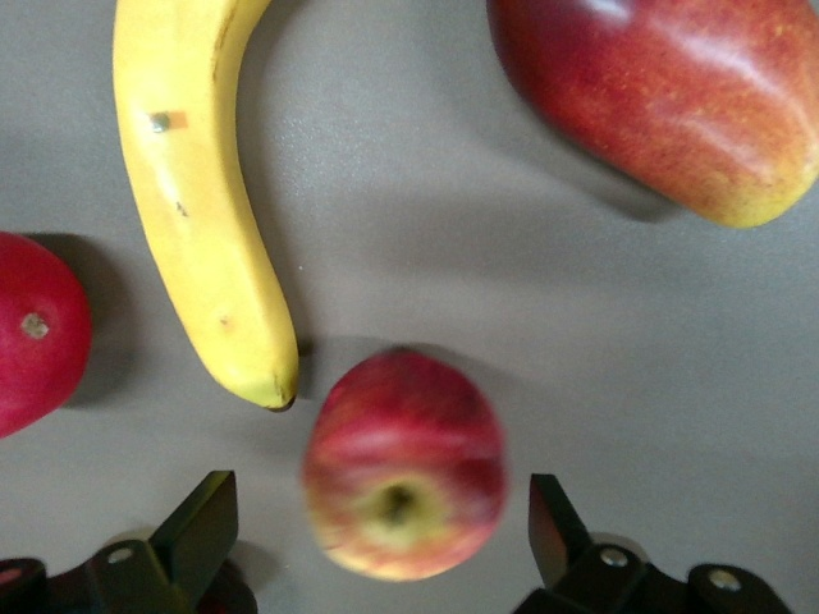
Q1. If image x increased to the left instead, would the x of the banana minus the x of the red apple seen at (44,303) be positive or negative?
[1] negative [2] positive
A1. 1

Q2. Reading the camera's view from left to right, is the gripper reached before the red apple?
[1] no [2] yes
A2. 1

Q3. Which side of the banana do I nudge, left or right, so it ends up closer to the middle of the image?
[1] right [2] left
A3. 2

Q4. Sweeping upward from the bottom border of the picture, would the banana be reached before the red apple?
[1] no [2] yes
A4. 1

